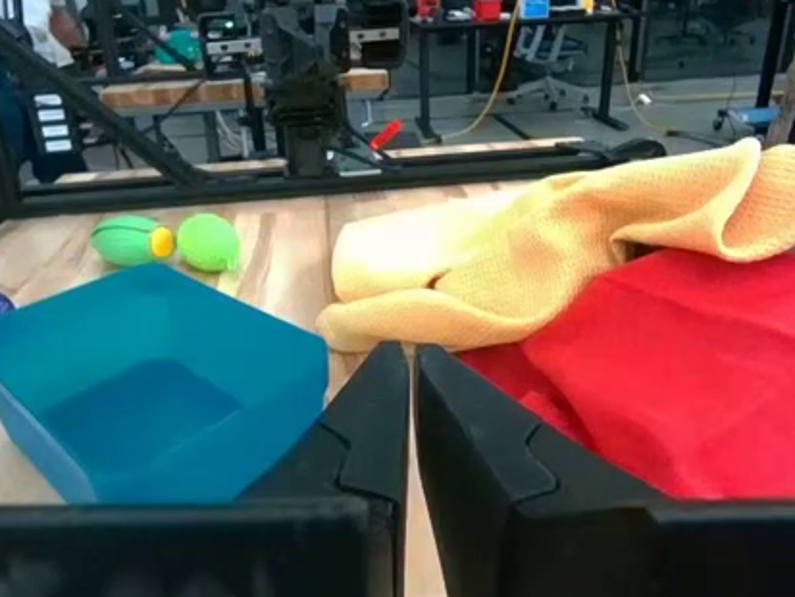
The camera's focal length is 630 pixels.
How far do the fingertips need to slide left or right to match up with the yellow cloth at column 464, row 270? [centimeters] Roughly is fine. 6 cm right
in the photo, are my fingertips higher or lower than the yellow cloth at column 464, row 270 lower
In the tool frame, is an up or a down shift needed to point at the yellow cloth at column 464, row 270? down
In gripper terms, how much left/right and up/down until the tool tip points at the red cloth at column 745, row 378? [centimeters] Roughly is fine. 14 cm right, 7 cm down
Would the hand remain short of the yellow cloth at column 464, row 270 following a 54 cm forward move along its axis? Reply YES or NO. NO
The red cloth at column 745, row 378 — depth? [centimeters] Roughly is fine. 24 cm
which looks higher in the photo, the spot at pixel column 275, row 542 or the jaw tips the jaw tips
